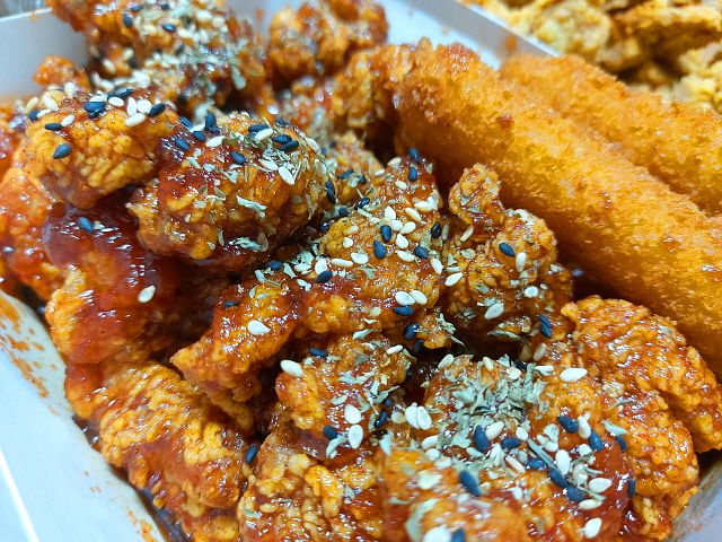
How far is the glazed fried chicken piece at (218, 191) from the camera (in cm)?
11.5
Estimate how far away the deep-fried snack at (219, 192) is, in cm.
11.5
